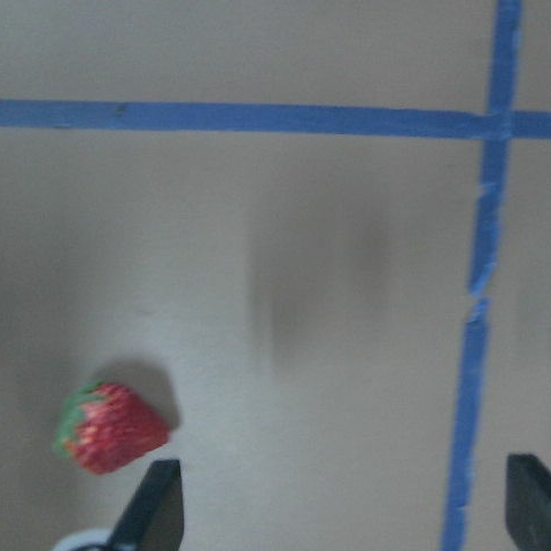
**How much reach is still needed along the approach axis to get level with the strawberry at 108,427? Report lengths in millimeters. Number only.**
20

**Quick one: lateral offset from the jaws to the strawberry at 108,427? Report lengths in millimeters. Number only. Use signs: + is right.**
-77

